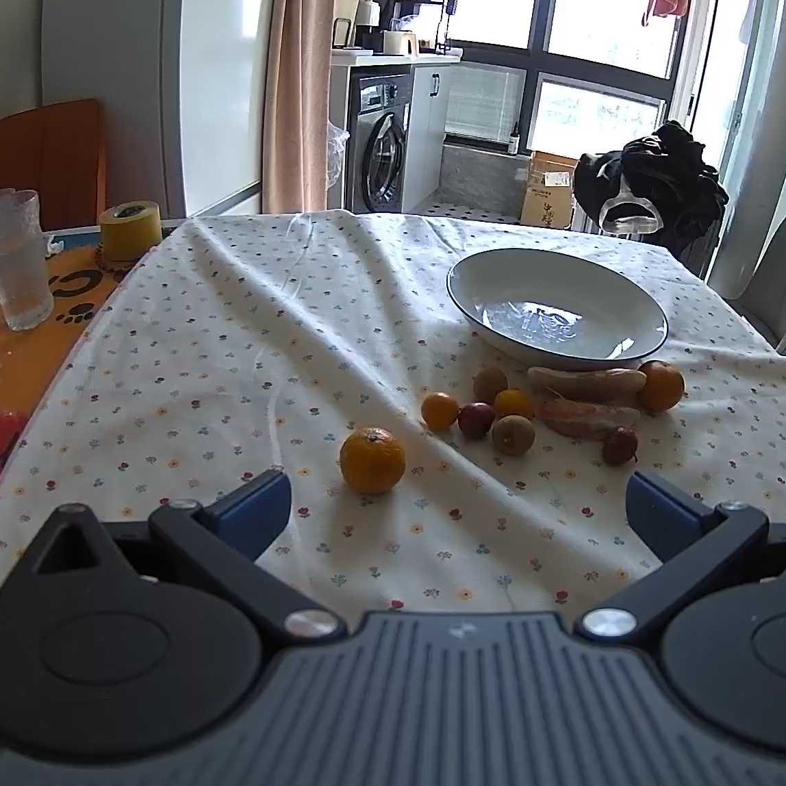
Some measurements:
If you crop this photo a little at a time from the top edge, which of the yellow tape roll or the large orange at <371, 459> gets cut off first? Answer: the yellow tape roll
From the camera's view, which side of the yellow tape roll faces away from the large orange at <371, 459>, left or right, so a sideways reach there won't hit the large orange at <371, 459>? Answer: left
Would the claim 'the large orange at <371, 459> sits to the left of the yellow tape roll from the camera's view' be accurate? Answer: no
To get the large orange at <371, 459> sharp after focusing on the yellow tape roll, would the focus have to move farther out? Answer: no
